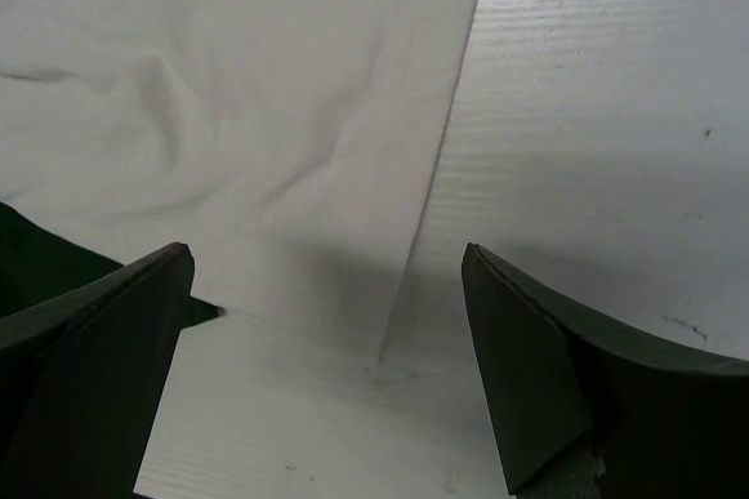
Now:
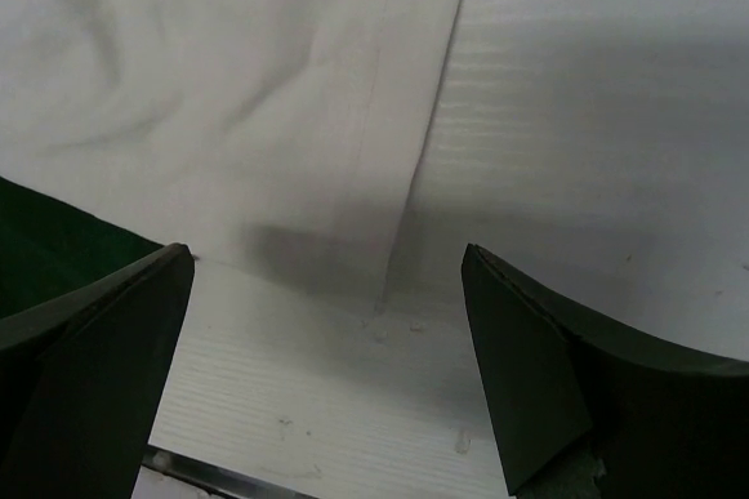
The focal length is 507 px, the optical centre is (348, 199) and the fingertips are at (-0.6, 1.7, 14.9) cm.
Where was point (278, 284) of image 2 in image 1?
[295, 335]
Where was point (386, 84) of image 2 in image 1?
[392, 173]
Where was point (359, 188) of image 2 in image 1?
[368, 252]
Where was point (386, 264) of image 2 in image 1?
[388, 316]
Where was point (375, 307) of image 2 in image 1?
[378, 354]
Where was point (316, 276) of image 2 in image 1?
[329, 325]
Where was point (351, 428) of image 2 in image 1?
[351, 472]
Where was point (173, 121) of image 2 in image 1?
[219, 197]
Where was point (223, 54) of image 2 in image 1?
[266, 147]
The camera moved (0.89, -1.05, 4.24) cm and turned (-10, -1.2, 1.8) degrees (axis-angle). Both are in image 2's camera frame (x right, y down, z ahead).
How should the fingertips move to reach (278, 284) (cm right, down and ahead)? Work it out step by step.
Same point in image 1: (295, 335)
Lens distortion: small
With the camera's turn undone = (295, 335) rotated by (10, 1.2, -1.8) degrees = (310, 245)
Shift in y = 245 − 284 = -39 px
Pixels from centre = 245 − 199 = 46 px
Depth = (focal length × move down − pixels from centre × move ahead) / shift = (507 × (-1.05) − 46 × 4.24) / (-39) = (-532.35 − 195.04) / (-39) = -727.39 / (-39) = 18.7 cm
Right of the camera = (x − centre x) × depth / focal length = (278 − 348) × 18.7 / 507 = -2.6 cm
Down from the camera = (y − centre y) × depth / focal length = (284 − 199) × 18.7 / 507 = 3.1 cm
From the fingertips = (right, down, depth) − fingertips = (-2.6, 3.1, 18.7) − (-0.6, 1.7, 14.9) = (-2.0, 1.4, 3.8) cm
Would closing now pinch that exact spot? no
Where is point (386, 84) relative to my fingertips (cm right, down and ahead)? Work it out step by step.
Same point in image 1: (392, 173)
Lens distortion: small
With the camera's turn undone = (392, 173) rotated by (10, 1.2, -1.8) degrees = (402, 81)
Shift in x = 402 − 386 = 16 px
Pixels from centre = 402 − 348 = 54 px
Depth = (focal length × move right − pixels from centre × move ahead) / shift = (507 × 0.89 − 54 × 4.24) / 16 = (451.23 − 228.96) / 16 = 222.27 / 16 = 13.9 cm
Right of the camera = (x − centre x) × depth / focal length = (386 − 348) × 13.9 / 507 = 1.0 cm
Down from the camera = (y − centre y) × depth / focal length = (84 − 199) × 13.9 / 507 = -3.2 cm
From the fingertips = (right, down, depth) − fingertips = (1.0, -3.2, 13.9) − (-0.6, 1.7, 14.9) = (1.6, -4.9, -1.0) cm
Would closing now pinch that exact spot? no
